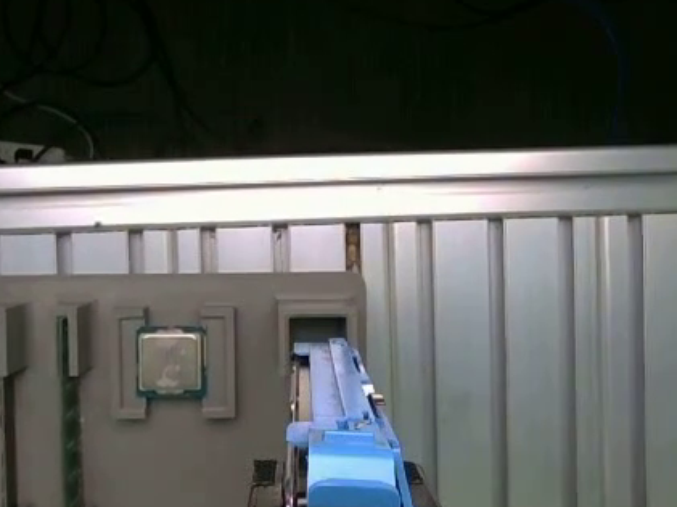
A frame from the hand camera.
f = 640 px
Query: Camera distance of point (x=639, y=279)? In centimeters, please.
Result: Roughly 36.2 centimeters.
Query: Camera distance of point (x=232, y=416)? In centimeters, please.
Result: Roughly 33.1 centimeters.
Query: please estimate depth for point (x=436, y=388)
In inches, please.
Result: Roughly 14.0 inches.
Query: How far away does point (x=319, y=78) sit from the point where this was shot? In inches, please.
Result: Roughly 45.1 inches.
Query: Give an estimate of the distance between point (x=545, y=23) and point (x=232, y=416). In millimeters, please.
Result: Roughly 1075 millimeters.
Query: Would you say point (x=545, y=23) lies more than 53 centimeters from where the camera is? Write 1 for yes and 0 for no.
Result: 1
